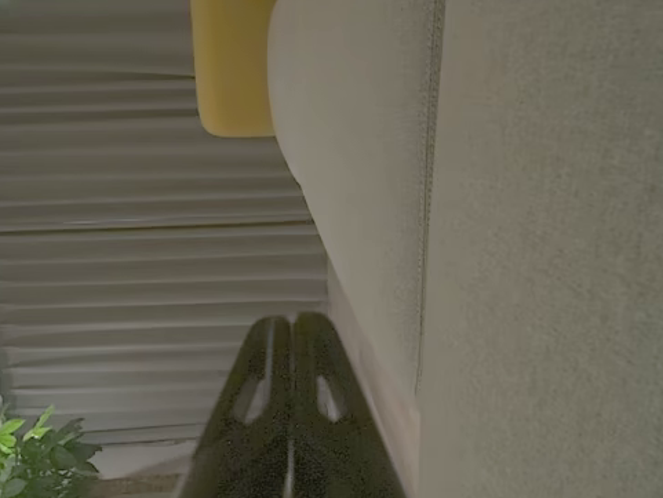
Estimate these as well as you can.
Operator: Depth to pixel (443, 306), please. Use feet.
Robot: 1.3 ft
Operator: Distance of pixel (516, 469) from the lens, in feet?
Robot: 0.9 ft
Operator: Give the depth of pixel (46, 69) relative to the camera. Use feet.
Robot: 11.7 ft
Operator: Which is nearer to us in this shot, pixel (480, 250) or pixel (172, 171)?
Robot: Pixel (480, 250)
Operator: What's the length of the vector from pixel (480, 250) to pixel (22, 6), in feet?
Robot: 12.4 ft
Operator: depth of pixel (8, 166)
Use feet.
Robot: 12.1 ft
